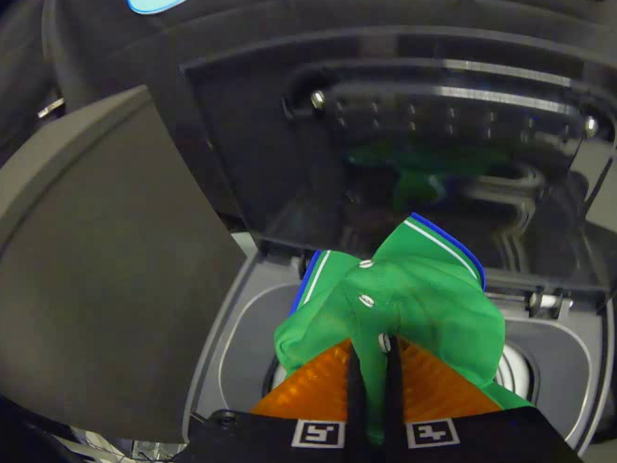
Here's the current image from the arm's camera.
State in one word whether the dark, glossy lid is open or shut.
Open

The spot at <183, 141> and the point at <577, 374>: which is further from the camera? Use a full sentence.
Between the spot at <183, 141> and the point at <577, 374>, the one lying at greater depth is the spot at <183, 141>.

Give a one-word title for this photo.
Laundry

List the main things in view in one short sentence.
A gripper with orange fingers, a green cloth with blue and white trim, and a grey appliance with a dark, glossy, see-through lid are in view.

